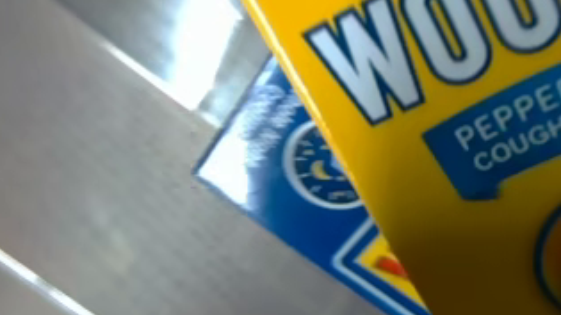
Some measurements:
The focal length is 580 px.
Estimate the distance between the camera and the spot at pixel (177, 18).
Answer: 15.0 cm
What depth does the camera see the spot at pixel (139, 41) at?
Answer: 15.6 cm
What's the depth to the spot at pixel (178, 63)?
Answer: 15.5 cm
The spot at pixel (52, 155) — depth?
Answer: 18.1 cm
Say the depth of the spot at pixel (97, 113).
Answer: 16.9 cm
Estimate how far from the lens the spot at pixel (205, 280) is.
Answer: 18.3 cm
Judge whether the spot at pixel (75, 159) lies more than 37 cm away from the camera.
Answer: no
